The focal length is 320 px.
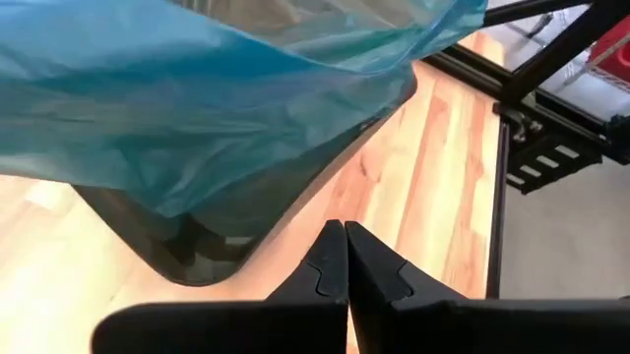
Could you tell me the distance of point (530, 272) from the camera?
1338 mm

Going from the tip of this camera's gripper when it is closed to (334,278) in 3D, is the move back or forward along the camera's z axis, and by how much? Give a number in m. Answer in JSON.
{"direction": "back", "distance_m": 0.044}

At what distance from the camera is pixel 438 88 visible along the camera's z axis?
0.59m

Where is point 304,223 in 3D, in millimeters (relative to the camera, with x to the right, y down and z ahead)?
(-16, 54, 402)

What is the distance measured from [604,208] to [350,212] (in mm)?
1907

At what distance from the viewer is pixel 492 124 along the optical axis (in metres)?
0.59

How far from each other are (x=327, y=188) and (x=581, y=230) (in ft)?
5.55

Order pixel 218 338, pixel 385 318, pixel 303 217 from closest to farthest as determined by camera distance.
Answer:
pixel 218 338, pixel 385 318, pixel 303 217

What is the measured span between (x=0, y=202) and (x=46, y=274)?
0.302 feet

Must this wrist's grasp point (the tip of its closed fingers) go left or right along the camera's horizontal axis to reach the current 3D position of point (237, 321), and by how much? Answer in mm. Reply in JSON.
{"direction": "left", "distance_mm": 19}

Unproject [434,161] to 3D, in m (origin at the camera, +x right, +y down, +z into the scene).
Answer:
(0.186, -0.030, 0.505)

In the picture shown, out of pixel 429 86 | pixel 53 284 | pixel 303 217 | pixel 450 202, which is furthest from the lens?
pixel 429 86

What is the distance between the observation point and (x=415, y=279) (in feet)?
0.21

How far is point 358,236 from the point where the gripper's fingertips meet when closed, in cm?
2.1

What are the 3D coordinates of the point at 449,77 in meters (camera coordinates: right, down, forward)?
(0.253, -0.198, 0.607)

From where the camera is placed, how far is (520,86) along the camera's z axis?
1.915ft

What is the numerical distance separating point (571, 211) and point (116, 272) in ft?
6.32

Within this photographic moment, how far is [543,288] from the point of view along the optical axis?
1.32 metres

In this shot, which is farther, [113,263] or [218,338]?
[113,263]

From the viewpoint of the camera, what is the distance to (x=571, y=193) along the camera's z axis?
5.339 ft

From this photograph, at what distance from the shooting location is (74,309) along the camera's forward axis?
0.30 metres

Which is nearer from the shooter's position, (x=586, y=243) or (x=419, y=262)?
(x=419, y=262)

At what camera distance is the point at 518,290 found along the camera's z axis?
1.29 metres

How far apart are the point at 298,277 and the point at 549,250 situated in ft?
5.71

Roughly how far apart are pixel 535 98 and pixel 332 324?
73.5 centimetres

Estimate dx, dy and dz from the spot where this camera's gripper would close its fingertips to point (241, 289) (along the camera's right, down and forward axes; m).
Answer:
(-0.093, 0.100, 0.238)

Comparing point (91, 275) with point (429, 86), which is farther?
point (429, 86)
